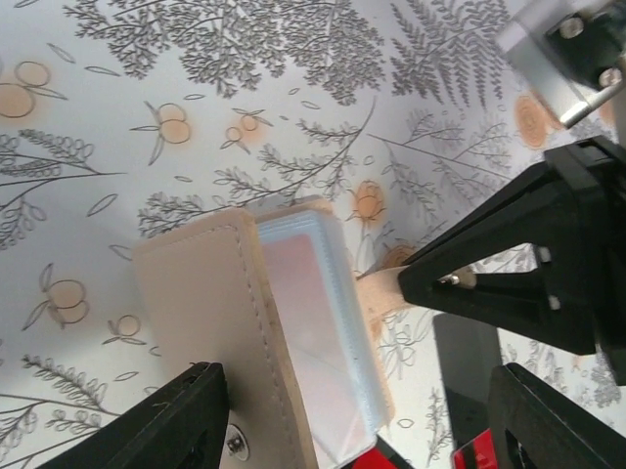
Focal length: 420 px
* **pixel [182, 347] depth value:** 5.0 inches.
* **closer to camera (pixel [344, 104] vs pixel [515, 110]):** Pixel [344, 104].
* **pixel [151, 408] z distance from camera:** 2.9 inches.
* **pixel [210, 101] z distance from camera:** 6.6 inches.
* **deeper object, pixel [19, 52] vs pixel [424, 263]:** Pixel [424, 263].
* **spatial distance pixel [515, 110] to pixel [19, 52]:** 11.0 inches.
